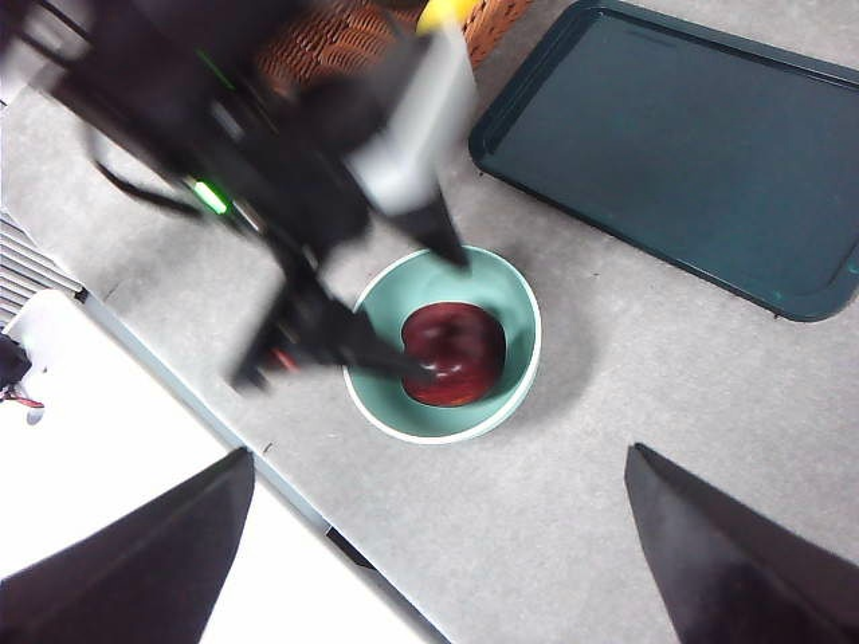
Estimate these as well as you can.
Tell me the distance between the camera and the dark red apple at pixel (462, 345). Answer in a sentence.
The scene depth at the dark red apple at pixel (462, 345) is 0.341 metres.
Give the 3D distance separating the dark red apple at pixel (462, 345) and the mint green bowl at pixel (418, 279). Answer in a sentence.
The dark red apple at pixel (462, 345) and the mint green bowl at pixel (418, 279) sit about 0.060 metres from each other.
